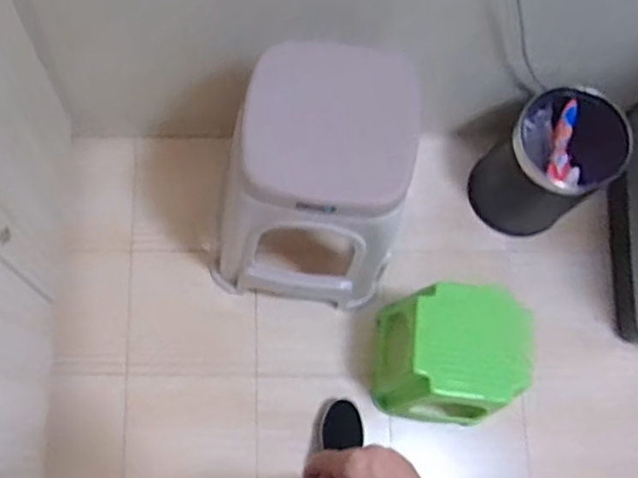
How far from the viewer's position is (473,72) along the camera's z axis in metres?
1.329

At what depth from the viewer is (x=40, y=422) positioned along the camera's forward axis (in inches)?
44.55

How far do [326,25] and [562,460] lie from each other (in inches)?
38.45

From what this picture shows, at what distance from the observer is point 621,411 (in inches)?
50.10

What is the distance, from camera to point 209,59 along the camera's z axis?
1317 millimetres

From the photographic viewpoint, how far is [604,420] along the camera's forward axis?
1.257 m

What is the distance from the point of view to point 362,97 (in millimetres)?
1016

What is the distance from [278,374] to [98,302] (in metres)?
0.421

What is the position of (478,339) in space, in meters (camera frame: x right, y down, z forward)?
(0.273, 0.180, 1.130)

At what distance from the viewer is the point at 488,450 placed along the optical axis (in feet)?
4.449

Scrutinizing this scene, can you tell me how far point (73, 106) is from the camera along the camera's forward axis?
132.7cm

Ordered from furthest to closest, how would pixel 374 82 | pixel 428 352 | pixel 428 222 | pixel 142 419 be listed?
1. pixel 428 222
2. pixel 142 419
3. pixel 428 352
4. pixel 374 82

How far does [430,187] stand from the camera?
142.9 centimetres

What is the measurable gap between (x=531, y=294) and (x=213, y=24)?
86.9 centimetres

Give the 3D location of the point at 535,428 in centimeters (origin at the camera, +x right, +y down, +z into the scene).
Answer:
(42.6, 38.6, 129.2)

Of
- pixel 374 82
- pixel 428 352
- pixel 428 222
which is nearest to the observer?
pixel 374 82

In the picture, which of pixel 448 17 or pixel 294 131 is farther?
pixel 448 17

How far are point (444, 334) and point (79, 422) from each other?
0.738 m

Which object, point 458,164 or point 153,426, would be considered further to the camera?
point 458,164

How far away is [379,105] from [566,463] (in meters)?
0.804

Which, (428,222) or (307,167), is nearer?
(307,167)

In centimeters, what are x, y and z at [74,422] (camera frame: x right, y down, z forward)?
(-49.9, 37.3, 117.5)

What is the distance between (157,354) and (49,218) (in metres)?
0.366
